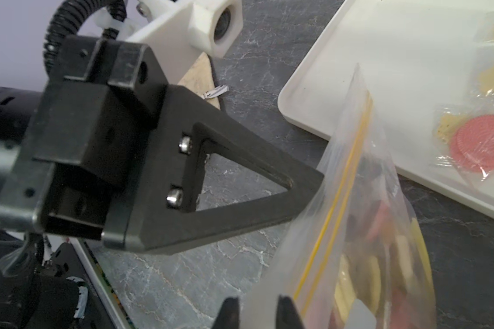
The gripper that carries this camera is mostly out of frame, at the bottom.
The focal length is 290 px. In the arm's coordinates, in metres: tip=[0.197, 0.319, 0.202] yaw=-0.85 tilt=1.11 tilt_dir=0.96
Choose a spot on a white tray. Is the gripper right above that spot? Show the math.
White tray: pixel (405, 22)
Where the gripper would land: (255, 317)
Offset right in the picture ≈ 0.115 m
Offset up in the picture ≈ 0.309 m
Picture right, in the arm's axes = (cos(yaw), sin(yaw)) = (cos(-0.85), sin(-0.85)) = (0.660, -0.751)
Picture up, in the arm's axes = (-sin(yaw), cos(yaw)) = (0.751, 0.660)
Move = offset right × picture right + offset up × picture up = 0.115 × (0.660, -0.751) + 0.309 × (0.751, 0.660) = (0.308, 0.118) m
New position = tip + move = (0.197, 0.319) + (0.308, 0.118) = (0.505, 0.437) m
Distance to move = √(0.308² + 0.118²) = 0.330 m
Lined up (within 0.02 m)? 0.330 ≥ 0.02, so no
